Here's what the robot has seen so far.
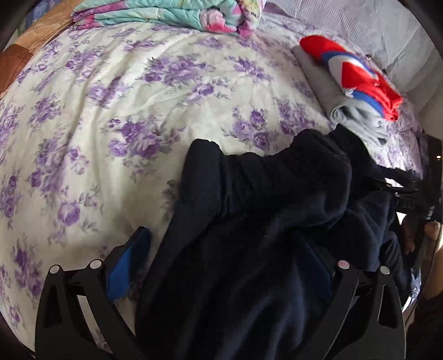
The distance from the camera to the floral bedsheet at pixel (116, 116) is 0.116 m.
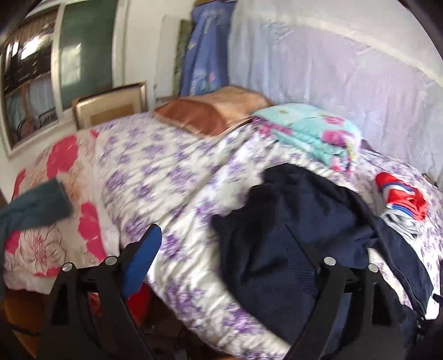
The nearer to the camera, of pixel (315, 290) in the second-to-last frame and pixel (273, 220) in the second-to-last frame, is pixel (315, 290) in the second-to-last frame.
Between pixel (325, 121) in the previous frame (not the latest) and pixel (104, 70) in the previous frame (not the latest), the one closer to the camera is pixel (104, 70) in the previous frame (not the latest).
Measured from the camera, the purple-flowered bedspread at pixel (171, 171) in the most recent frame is 0.399 m away.
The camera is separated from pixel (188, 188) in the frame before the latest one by 0.093 m.
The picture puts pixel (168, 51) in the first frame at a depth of 0.160 m.
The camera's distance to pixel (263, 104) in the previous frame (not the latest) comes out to 0.159 m.
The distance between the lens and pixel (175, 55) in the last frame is 1.219 m.
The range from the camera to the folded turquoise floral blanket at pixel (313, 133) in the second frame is 0.530 m.
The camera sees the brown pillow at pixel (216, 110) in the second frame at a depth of 0.604 m.
